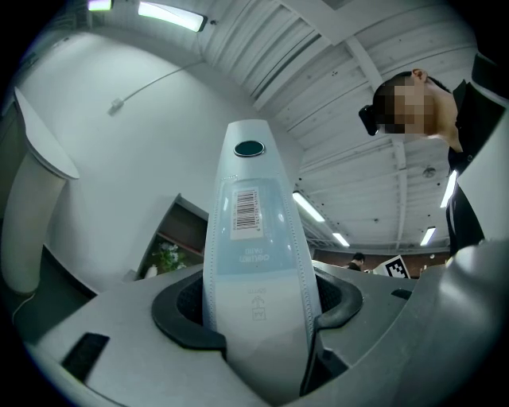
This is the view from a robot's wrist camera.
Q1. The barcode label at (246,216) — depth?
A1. 9 cm

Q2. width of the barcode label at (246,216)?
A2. 2 cm

